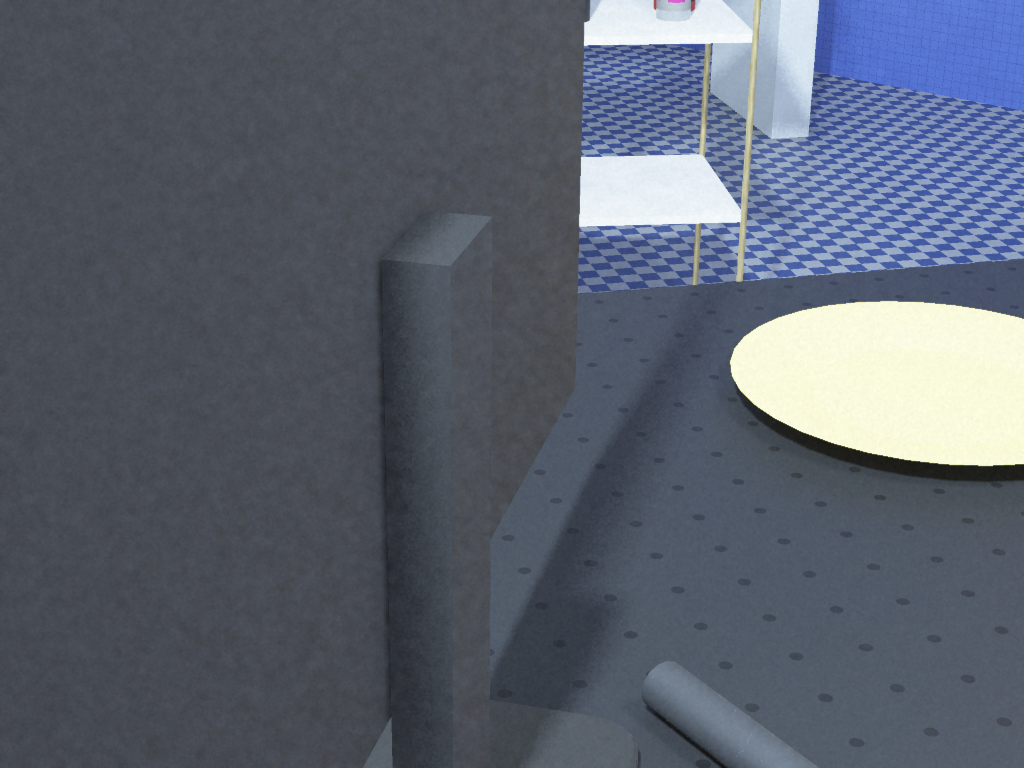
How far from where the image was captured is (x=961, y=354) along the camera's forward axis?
49.61 inches

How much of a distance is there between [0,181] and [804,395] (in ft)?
2.849

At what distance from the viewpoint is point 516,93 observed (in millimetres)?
794

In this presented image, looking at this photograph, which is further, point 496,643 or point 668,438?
point 668,438

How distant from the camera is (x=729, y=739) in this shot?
810mm

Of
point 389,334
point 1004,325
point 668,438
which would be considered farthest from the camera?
point 1004,325

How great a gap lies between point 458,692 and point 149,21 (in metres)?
0.346

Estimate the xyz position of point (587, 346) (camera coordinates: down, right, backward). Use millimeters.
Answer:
(-27, 54, -1278)

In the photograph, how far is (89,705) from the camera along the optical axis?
1.453 ft

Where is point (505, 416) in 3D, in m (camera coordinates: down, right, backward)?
(0.015, -0.003, -0.843)

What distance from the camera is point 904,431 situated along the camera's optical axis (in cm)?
114.5

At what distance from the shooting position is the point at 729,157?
4.010 metres

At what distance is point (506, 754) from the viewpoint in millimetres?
816

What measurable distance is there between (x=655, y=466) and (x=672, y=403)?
0.311 ft

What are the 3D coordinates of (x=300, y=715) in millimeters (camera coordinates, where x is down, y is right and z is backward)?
(111, -71, -601)

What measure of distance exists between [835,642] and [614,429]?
271 mm

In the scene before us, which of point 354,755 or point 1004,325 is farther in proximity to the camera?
point 1004,325

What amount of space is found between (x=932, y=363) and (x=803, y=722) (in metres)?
0.451

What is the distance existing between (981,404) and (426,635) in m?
0.610

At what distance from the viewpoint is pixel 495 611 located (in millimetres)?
948

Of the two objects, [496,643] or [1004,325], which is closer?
[496,643]

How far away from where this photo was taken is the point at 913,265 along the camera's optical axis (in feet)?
11.106

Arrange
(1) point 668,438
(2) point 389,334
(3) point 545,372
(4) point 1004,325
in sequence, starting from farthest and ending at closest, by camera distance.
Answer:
(4) point 1004,325
(1) point 668,438
(3) point 545,372
(2) point 389,334
